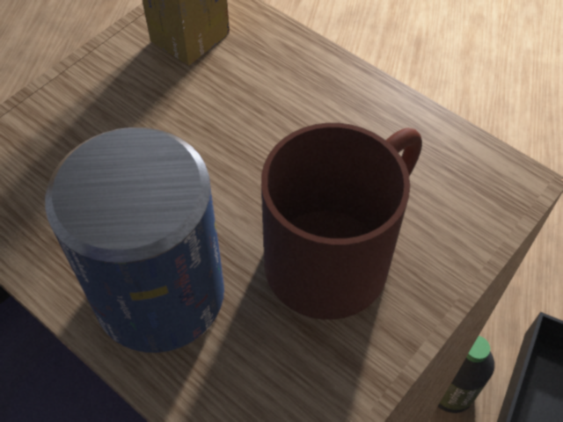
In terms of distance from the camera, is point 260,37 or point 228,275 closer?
point 228,275

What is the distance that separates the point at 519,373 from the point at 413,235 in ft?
2.007

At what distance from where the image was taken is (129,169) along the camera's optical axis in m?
0.328

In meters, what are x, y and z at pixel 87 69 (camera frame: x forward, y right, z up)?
(0.511, -0.137, 0.100)

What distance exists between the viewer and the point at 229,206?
449mm

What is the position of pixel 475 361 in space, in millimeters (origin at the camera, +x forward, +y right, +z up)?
(883, 237, -185)

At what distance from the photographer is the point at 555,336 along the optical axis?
40.24 inches

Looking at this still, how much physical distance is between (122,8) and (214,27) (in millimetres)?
1002

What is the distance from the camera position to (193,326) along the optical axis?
0.381m

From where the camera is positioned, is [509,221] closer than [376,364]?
No

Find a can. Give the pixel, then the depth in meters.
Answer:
[140,236], 0.308 meters

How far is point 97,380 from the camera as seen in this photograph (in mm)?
536

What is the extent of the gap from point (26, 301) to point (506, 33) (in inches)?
47.75

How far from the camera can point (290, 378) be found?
0.388m

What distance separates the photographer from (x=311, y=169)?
1.323 feet

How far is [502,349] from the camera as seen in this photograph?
3.437 ft

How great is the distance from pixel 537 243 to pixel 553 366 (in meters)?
0.206
